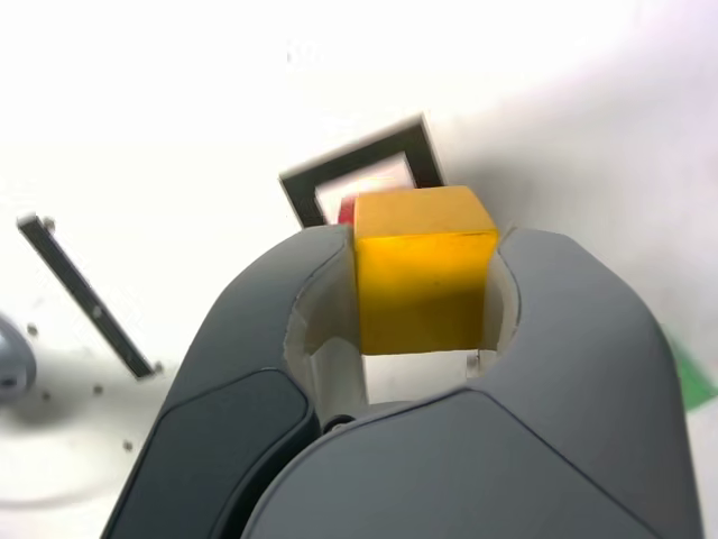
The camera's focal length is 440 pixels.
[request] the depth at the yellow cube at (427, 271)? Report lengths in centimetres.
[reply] Around 11.4 centimetres.
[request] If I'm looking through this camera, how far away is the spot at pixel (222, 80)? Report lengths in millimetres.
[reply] Around 258 millimetres.
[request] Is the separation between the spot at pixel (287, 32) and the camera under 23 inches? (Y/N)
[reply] Y.
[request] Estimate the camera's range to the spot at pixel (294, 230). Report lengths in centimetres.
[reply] Around 29.7 centimetres.
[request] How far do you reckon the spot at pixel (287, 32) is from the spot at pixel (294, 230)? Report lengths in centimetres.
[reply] Around 11.9 centimetres.
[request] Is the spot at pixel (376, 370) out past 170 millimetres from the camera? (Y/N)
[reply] Y.
